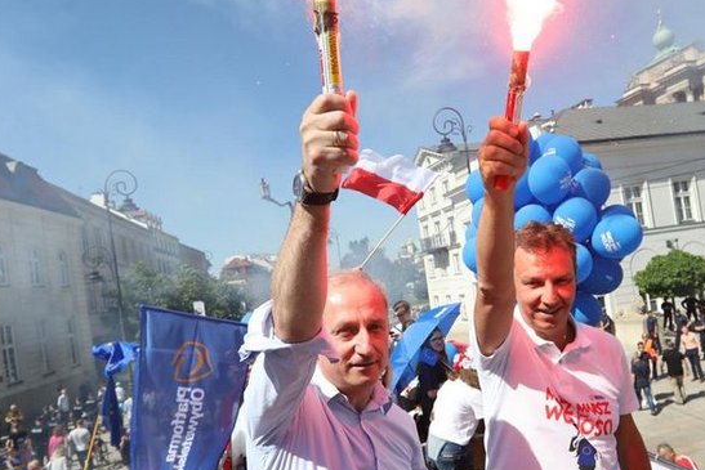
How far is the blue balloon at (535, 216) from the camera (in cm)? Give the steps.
Edge pixels: (514, 222), (551, 214)
Real span ≈ 40.6 cm
Apparent span = √((551 - 514)² + (222 - 214)²) = 38 px
Focal length ≈ 630 px
Distance = focal length · real span / apparent span = 630 · 40.6 / 38 = 673.1 cm
